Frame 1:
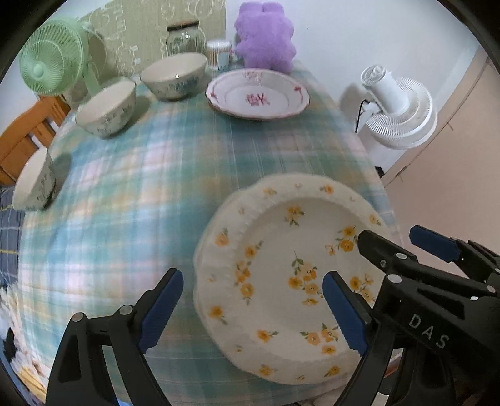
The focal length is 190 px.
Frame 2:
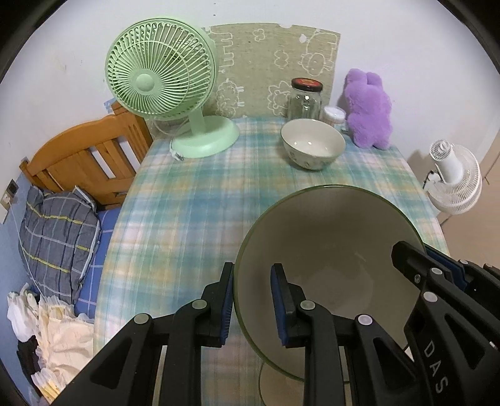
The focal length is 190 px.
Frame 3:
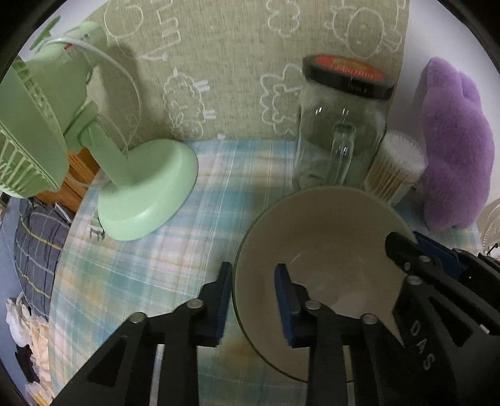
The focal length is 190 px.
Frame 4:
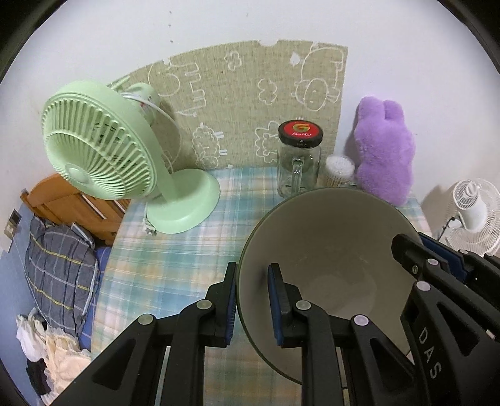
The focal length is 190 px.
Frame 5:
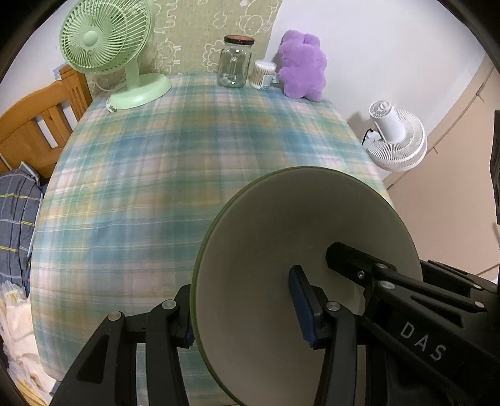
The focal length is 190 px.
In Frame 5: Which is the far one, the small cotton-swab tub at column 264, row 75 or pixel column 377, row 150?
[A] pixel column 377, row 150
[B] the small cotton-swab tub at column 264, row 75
A
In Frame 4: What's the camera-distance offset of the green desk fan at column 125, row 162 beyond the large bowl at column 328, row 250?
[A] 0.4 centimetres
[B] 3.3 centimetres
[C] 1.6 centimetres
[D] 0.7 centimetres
B
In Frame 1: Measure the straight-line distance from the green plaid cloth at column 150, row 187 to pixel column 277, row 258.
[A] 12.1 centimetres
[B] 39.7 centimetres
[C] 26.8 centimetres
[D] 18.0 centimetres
D
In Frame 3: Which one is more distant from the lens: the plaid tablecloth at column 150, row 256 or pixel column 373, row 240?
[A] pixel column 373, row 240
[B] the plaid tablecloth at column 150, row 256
B
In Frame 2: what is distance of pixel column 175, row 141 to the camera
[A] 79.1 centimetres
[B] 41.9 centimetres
B
